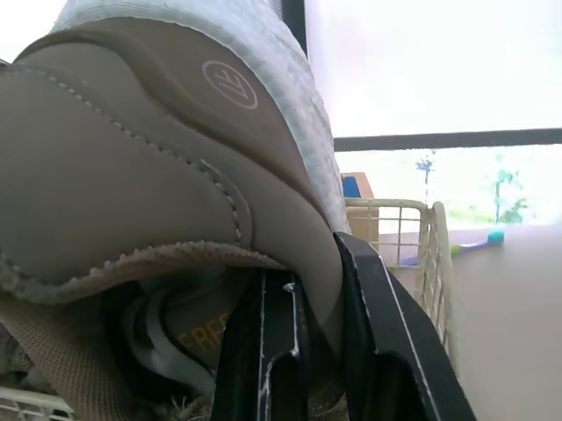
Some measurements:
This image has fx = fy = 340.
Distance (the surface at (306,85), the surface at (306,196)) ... 0.058 m
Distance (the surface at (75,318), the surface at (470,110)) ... 0.756 m
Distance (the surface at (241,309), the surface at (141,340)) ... 0.048 m
